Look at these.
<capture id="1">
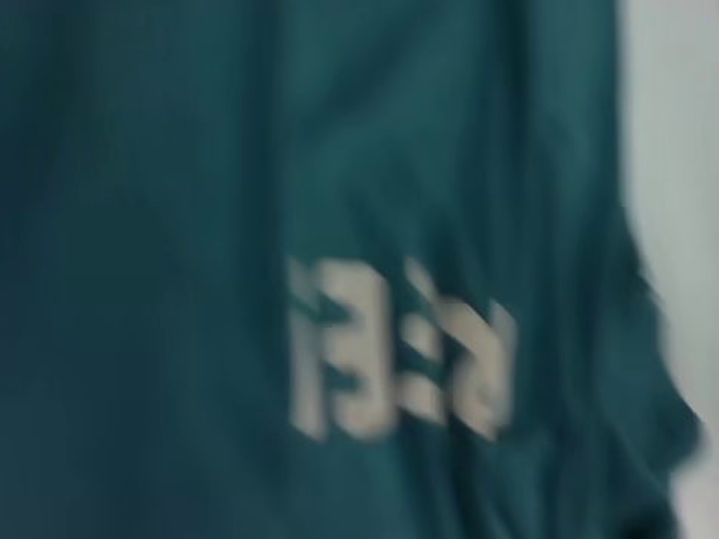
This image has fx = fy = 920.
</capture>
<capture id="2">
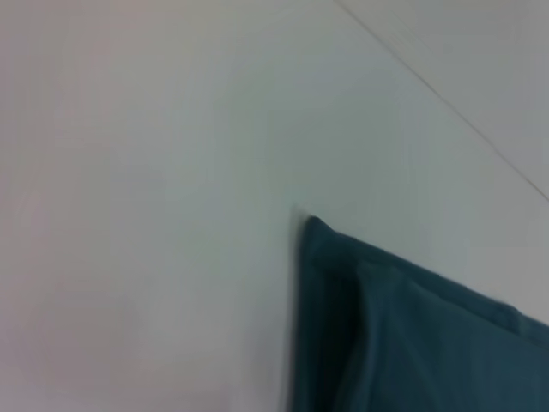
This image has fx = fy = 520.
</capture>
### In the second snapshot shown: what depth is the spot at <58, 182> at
About 18.1 centimeters

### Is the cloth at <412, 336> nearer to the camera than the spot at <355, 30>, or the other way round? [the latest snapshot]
The cloth at <412, 336>

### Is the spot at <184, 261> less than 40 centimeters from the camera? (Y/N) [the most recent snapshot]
Y

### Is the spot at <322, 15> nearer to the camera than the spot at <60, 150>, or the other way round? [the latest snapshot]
The spot at <60, 150>

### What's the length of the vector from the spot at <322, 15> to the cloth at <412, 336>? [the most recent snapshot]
About 18.5 centimeters

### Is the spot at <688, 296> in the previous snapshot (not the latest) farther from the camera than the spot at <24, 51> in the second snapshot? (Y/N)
Y

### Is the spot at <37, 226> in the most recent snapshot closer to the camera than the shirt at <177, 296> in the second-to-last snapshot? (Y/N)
Y

